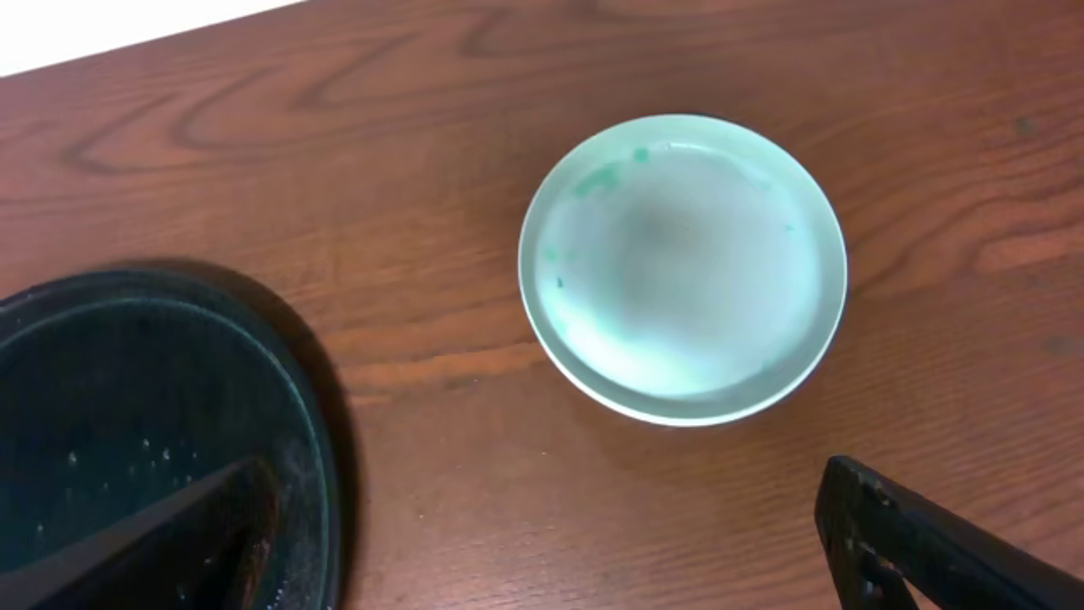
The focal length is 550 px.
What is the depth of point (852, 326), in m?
0.321
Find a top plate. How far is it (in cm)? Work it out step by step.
Position in the image: (681, 263)
Edge pixels: (517, 271), (847, 271)
Size in pixels = 847 - 517 = 330 px
True size: about 18.9 cm
Depth = focal length * true size / size in pixels = 550 * 18.9 / 330 = 31.5 cm
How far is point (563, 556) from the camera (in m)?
0.299
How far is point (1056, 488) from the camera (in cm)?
28.4
